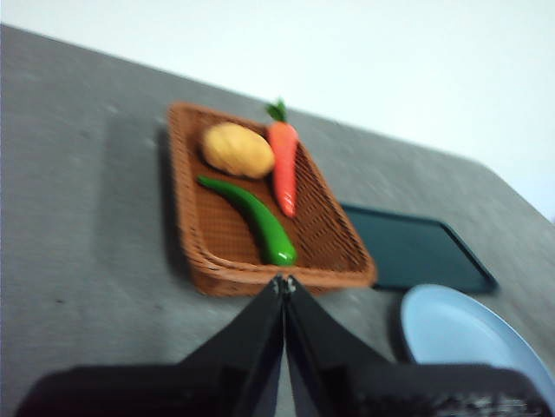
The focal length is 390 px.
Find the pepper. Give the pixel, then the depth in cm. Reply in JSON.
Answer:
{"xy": [252, 218], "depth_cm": 42.5}

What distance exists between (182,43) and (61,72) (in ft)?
0.743

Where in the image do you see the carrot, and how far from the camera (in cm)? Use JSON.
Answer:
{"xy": [284, 166], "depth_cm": 50.9}

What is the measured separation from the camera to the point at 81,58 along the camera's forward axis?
0.616m

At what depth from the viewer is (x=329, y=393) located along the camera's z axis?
6.7cm

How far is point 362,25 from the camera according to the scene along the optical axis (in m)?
0.790

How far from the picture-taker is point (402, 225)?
630 millimetres

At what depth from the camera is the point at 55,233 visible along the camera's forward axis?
1.119 feet

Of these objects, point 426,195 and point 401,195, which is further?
point 426,195

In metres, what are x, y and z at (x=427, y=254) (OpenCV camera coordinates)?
(0.213, 0.068, 0.589)

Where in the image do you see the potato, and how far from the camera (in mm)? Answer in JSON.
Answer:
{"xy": [236, 150], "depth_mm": 478}

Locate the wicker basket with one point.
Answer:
[212, 255]

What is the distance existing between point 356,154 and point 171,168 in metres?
0.436

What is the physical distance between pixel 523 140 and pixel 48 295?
49.26 inches

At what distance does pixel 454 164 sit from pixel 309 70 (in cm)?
49.2

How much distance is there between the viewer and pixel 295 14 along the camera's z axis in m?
0.736

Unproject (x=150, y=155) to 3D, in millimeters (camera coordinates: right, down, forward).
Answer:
(-166, -67, 492)

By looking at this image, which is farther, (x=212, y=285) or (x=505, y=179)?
(x=505, y=179)

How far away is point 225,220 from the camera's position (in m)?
0.435

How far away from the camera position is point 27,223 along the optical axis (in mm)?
337

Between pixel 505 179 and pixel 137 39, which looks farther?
pixel 505 179
